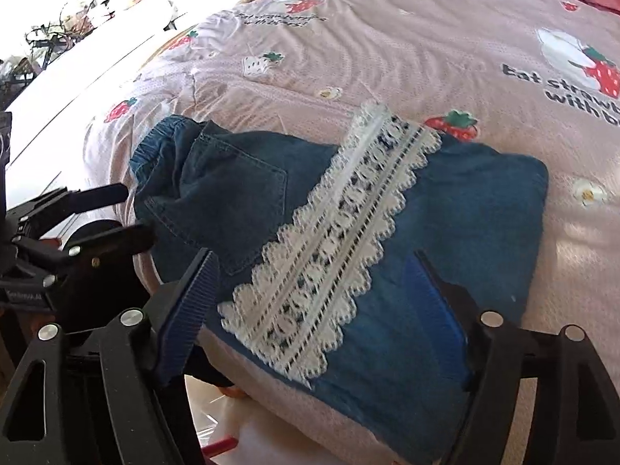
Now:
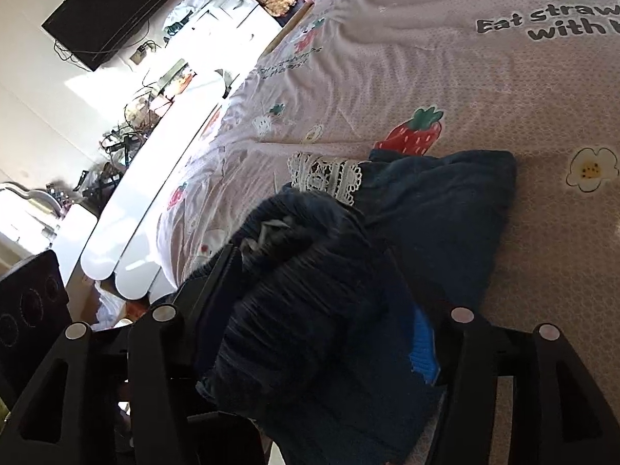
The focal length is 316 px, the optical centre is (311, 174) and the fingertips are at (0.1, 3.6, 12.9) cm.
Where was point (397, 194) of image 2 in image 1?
[470, 165]
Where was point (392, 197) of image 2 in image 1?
[465, 167]
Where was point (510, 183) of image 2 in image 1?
[548, 185]
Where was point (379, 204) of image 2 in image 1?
[451, 169]
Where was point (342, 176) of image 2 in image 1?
[419, 136]
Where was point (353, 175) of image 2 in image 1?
[431, 138]
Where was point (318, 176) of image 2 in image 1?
[397, 127]
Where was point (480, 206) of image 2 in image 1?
[537, 192]
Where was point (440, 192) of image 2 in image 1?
[507, 175]
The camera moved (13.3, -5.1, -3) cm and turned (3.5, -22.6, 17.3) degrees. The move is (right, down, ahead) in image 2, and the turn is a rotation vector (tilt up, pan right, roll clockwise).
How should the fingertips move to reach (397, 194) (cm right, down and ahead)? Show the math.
Match in image 1: (470, 165)
Lens distortion: too large to triangulate
Depth ≈ 17.7 cm
Right of the camera = (x − centre x) × depth ÷ focal length = (397 − 311) × 17.7 ÷ 316 = 4.8 cm
Down from the camera = (y − centre y) × depth ÷ focal length = (194 − 174) × 17.7 ÷ 316 = 1.1 cm
Offset = (right, down, depth) − fingertips = (4.8, 1.1, 17.7) − (0.1, 3.6, 12.9) = (4.7, -2.5, 4.8) cm
Would the fingertips close on that exact spot? no
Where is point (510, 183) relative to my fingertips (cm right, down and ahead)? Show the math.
Match in image 1: (548, 185)
Lens distortion: too large to triangulate
Depth ≈ 13.9 cm
Right of the camera ≈ 10.3 cm
Down from the camera ≈ 0.5 cm
Offset = (right, down, depth) − fingertips = (10.3, 0.5, 13.9) − (0.1, 3.6, 12.9) = (10.2, -3.1, 1.0) cm
Would the fingertips close on that exact spot? no
